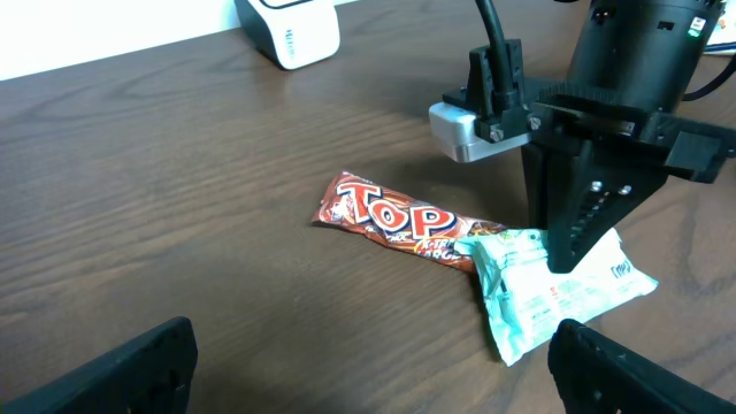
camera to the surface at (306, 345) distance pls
around 22.5 centimetres
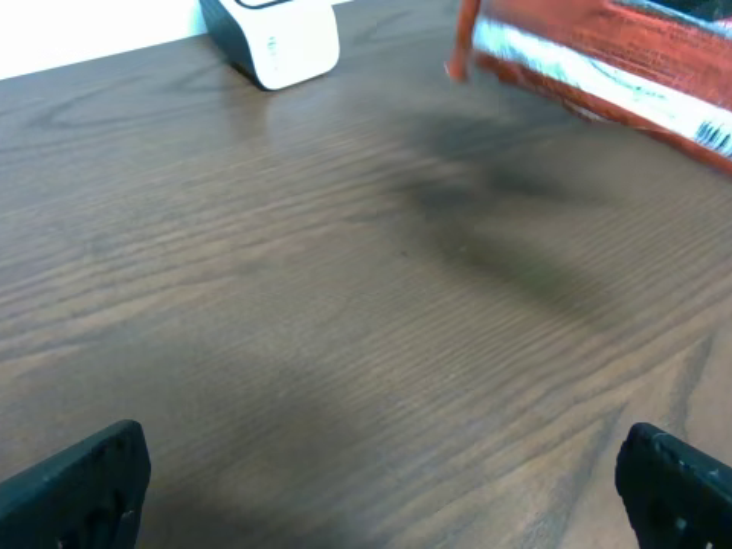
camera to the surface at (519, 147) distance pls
around 39.1 centimetres
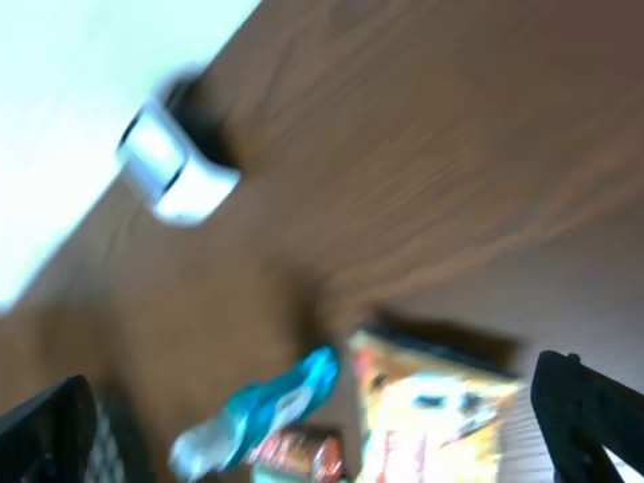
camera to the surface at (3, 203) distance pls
around 60.7 centimetres
